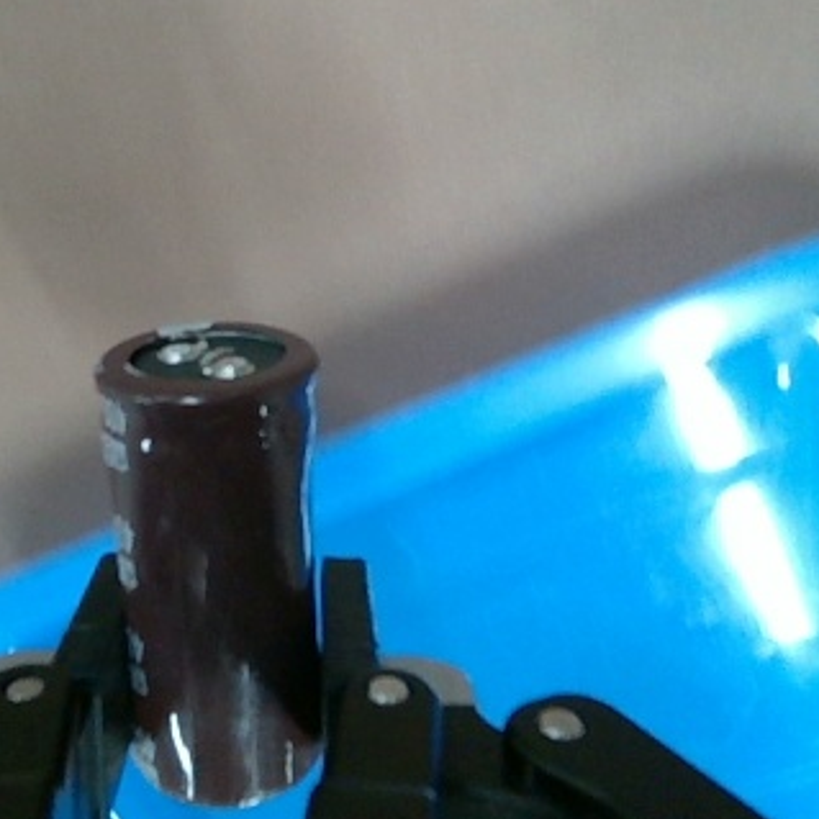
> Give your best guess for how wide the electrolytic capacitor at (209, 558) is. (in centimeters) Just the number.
2.6
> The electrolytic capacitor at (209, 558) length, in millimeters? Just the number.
65
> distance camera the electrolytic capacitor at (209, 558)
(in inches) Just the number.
4.9
